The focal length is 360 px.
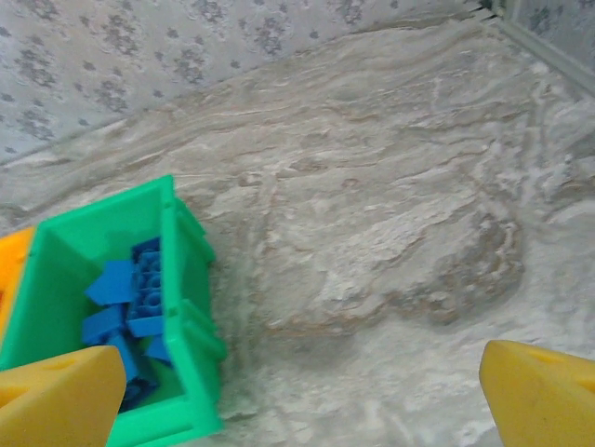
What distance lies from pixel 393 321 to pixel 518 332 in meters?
0.078

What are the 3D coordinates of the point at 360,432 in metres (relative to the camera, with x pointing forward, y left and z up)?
(0.219, -0.037, -0.127)

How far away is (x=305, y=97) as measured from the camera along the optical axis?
0.438 meters

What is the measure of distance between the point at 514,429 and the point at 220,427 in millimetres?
179

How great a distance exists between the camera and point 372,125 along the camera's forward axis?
1.245 feet

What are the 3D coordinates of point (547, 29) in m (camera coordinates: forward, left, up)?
(0.441, -0.304, 0.238)

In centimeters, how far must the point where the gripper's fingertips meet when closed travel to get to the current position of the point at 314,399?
16.4

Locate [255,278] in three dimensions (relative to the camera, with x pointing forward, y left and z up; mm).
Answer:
(304, 36, -46)

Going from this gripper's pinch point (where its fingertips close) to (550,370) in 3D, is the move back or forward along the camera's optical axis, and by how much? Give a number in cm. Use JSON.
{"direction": "back", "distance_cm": 2.2}

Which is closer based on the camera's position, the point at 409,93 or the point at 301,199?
the point at 301,199

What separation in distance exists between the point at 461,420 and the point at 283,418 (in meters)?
0.109

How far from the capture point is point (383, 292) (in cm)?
26.9

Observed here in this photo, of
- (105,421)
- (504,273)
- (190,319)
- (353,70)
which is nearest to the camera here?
(105,421)

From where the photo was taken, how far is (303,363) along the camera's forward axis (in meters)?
0.253

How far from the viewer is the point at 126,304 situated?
28.6 centimetres

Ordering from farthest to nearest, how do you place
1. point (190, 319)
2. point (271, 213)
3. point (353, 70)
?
point (353, 70)
point (271, 213)
point (190, 319)

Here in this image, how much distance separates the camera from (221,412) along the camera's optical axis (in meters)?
0.247

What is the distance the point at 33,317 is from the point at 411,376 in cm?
25.5

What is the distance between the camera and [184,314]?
21.3 cm

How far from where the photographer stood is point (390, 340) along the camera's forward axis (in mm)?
247

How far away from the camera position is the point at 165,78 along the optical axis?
1.622 ft

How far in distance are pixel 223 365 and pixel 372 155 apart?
0.756 feet

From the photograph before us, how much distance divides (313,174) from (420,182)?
0.101 meters

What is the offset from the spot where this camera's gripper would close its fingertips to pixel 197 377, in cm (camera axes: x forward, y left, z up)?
(11.2, 5.9, -5.2)

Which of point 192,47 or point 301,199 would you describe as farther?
point 192,47

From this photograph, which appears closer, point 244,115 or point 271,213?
point 271,213

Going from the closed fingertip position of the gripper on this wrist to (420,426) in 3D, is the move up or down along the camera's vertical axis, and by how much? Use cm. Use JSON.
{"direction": "down", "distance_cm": 8.4}
